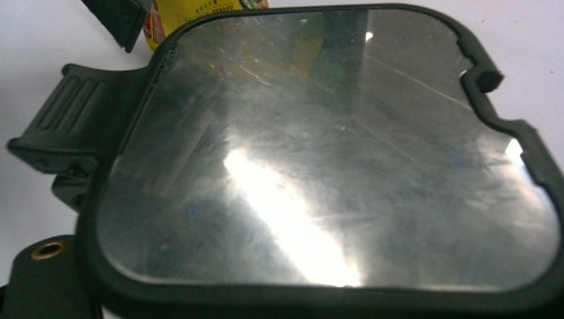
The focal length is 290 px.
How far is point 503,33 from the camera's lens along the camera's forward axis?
20.6 centimetres

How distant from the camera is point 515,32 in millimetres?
207

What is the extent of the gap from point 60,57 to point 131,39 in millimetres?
170

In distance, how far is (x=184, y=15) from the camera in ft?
0.532

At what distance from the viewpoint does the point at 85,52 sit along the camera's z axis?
0.224 m

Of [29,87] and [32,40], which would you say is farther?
[32,40]

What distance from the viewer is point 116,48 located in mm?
224

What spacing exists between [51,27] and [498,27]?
0.360 metres

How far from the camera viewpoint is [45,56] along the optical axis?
223 mm

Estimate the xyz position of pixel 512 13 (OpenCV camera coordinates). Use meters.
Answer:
(0.177, -0.111, 0.220)

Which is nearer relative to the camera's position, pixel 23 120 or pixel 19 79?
pixel 23 120

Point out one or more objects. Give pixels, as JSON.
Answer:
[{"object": "glossy lid", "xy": [333, 165]}]

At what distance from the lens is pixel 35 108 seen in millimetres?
190

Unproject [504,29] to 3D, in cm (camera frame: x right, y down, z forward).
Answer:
(16.3, -9.4, 20.9)

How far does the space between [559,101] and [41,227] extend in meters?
0.288

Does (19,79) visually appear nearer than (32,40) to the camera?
Yes

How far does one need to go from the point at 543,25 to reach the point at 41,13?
41.2 centimetres

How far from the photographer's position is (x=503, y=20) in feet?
0.709
